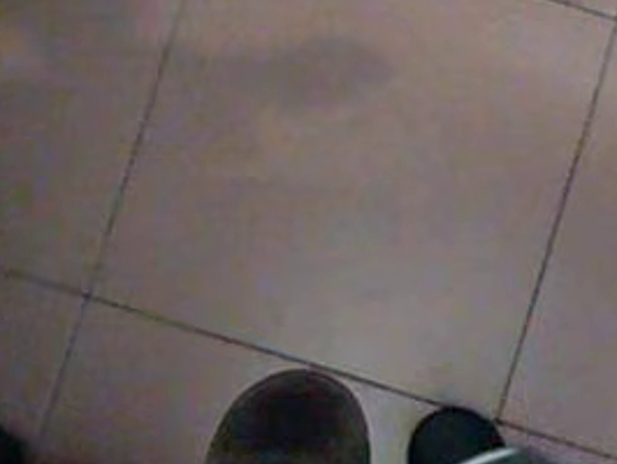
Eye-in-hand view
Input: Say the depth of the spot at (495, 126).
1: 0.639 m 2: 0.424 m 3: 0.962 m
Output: 1
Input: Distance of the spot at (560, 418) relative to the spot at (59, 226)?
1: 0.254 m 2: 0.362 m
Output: 2
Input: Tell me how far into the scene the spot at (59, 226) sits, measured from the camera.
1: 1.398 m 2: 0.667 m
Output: 2
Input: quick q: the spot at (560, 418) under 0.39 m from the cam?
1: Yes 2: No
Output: 2
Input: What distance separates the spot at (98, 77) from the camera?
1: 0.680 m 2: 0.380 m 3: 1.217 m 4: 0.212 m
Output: 1
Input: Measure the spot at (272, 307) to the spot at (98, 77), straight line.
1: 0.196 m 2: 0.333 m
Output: 1
